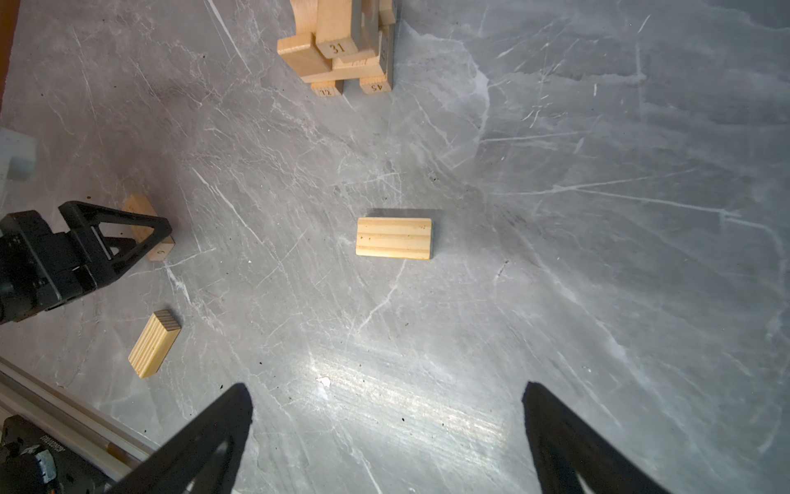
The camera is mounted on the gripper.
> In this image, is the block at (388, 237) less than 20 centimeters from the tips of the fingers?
Yes.
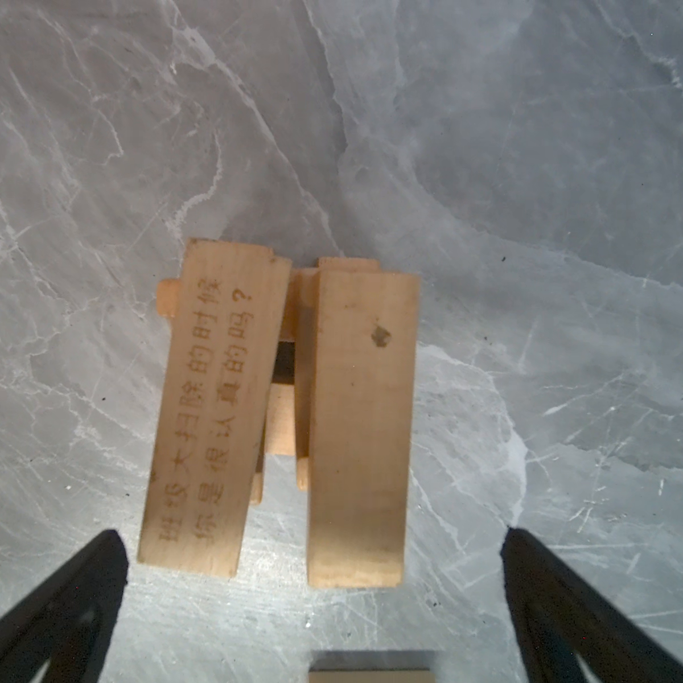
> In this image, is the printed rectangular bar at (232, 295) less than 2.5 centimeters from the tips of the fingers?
No.
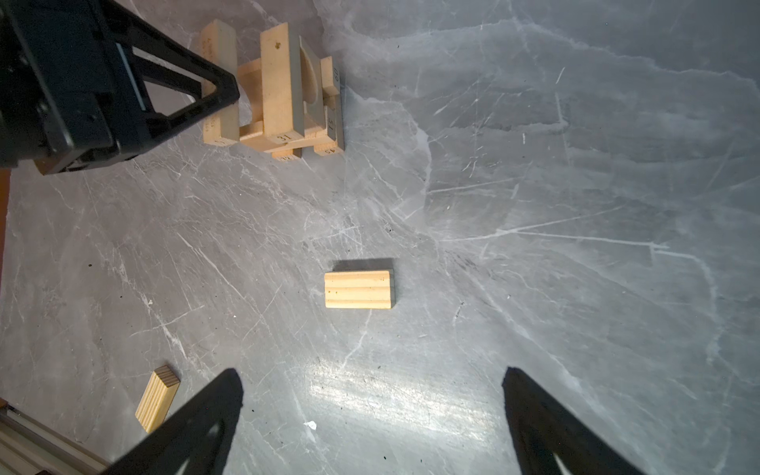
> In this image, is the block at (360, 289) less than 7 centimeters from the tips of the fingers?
No.
